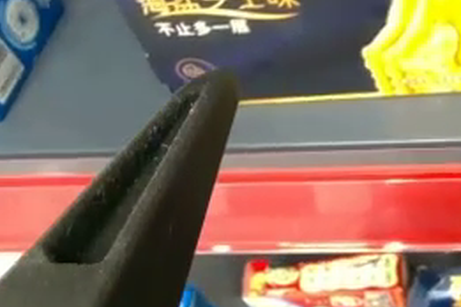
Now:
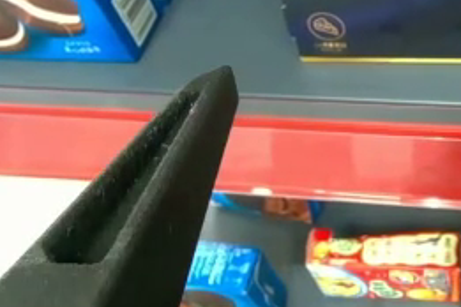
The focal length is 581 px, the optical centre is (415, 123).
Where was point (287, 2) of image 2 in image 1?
[148, 51]
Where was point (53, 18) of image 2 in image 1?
out of view
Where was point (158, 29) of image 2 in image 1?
[26, 82]
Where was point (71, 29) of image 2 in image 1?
out of view
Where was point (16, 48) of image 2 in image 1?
out of view
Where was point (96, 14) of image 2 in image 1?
out of view
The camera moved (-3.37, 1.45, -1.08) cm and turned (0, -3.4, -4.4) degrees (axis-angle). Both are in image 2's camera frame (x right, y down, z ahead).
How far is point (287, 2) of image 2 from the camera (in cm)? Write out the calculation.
Match in image 1: (148, 51)
Lens distortion: small
Without the rotation = (148, 51) rotated by (0, 3.4, 4.4) degrees = (195, 34)
Parallax in x = 195 - 287 = -92 px
Pixels from centre = 195 - 415 = -220 px
Depth = (focal length × move right - pixels from centre × move ahead) / parallax = (581 × (-3.37) - (-220) × (-1.08)) / (-92) = (-1957.97 - 237.6) / (-92) = -2195.57 / (-92) = 23.9 cm
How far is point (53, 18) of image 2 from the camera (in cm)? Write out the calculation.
Match in image 1: out of view, so can't triangulate
Estimated depth ≈ 25.4 cm
